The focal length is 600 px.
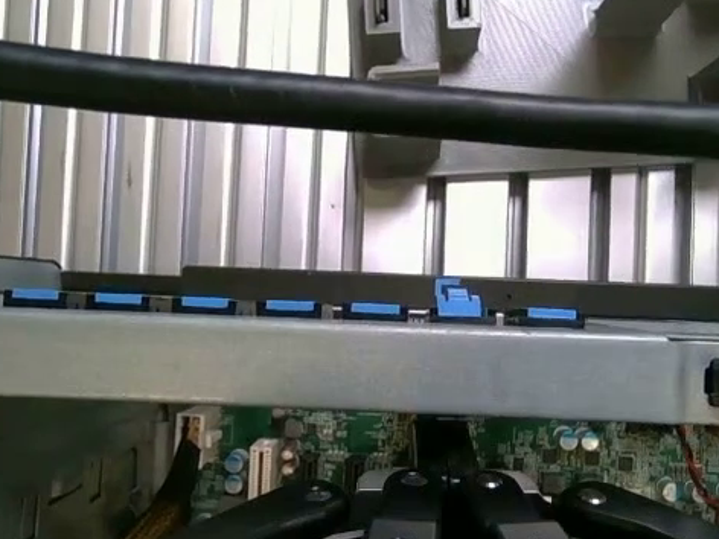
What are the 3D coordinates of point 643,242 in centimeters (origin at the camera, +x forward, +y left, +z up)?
(28.1, -13.7, 1.3)

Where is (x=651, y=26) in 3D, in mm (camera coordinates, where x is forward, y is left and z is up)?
(273, -136, 113)

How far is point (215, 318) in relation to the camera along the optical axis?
0.393ft

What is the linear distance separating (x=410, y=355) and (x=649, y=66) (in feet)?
0.776

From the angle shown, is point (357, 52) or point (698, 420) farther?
point (357, 52)

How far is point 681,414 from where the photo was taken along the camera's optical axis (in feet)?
0.365

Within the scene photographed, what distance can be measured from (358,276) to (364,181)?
48 millimetres

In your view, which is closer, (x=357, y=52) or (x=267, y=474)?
(x=267, y=474)

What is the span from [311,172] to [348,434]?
125mm

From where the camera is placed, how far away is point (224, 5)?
301 mm

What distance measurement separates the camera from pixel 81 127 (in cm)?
30.4

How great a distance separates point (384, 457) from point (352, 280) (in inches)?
3.17

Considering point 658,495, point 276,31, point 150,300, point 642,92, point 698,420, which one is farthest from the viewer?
point 276,31

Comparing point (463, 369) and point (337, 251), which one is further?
point (337, 251)

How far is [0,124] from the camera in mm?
307

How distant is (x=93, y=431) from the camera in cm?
20.4

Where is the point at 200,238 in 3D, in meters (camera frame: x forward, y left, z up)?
(0.295, 0.077, 0.015)

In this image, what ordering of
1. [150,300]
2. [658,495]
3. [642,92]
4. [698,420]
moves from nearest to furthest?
[698,420], [150,300], [658,495], [642,92]

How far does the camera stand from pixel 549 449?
259 millimetres

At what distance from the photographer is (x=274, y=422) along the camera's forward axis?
27.0cm

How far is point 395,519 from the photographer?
0.314ft

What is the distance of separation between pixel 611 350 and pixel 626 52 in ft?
0.723

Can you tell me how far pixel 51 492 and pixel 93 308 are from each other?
7.7 cm
